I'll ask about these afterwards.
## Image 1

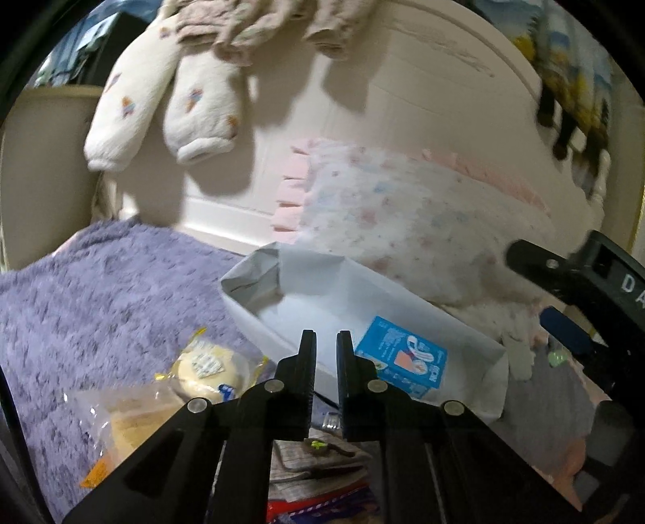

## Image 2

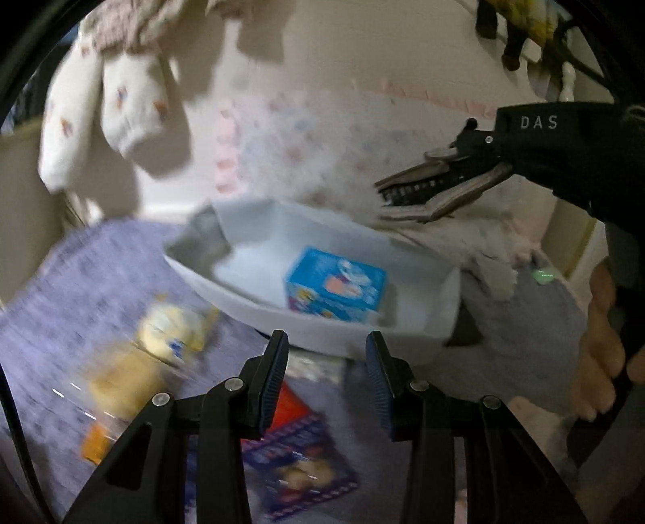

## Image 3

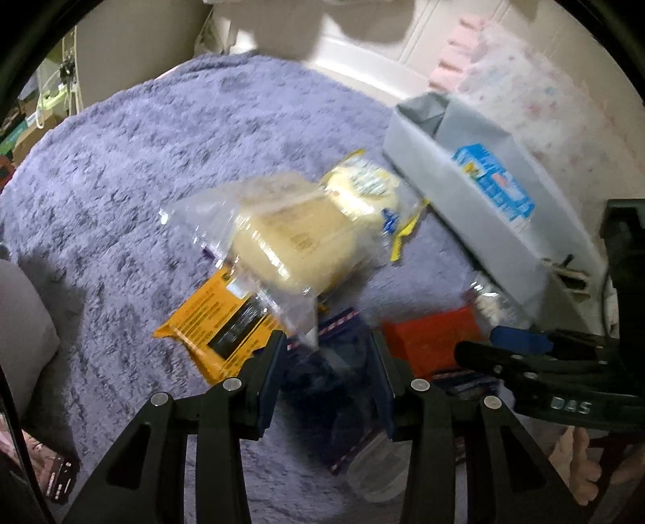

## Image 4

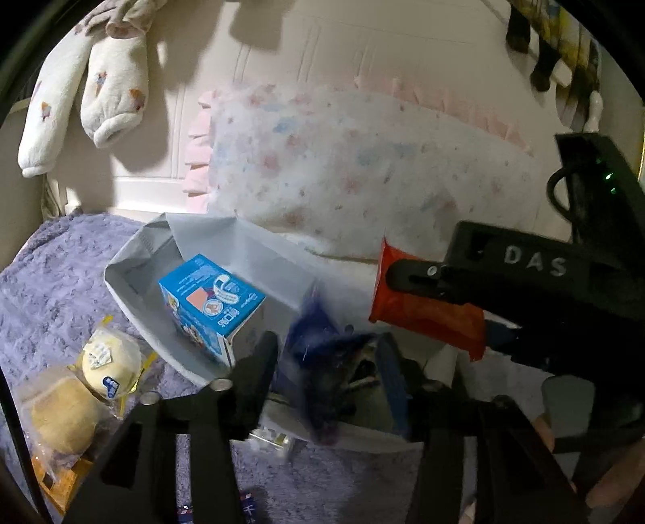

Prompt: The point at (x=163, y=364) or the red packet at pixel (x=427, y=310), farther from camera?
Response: the point at (x=163, y=364)

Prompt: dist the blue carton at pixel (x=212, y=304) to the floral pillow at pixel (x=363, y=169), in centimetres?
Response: about 22.6 cm

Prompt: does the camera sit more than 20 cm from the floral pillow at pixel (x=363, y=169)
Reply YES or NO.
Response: YES

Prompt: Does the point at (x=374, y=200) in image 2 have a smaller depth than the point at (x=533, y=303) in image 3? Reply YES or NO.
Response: NO

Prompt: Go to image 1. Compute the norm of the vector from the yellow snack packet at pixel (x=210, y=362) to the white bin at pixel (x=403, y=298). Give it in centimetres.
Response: about 23.9 cm

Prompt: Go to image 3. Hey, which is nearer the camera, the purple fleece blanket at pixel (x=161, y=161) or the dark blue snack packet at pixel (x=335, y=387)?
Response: the dark blue snack packet

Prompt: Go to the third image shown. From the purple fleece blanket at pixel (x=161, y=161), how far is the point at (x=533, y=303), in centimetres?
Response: about 39.9 cm

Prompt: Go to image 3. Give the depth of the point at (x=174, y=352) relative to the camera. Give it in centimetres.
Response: about 13.3 cm

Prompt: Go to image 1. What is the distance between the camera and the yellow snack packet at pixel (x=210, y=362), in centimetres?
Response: about 22.8 cm

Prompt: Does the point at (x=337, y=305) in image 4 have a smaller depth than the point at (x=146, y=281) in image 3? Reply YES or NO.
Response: NO

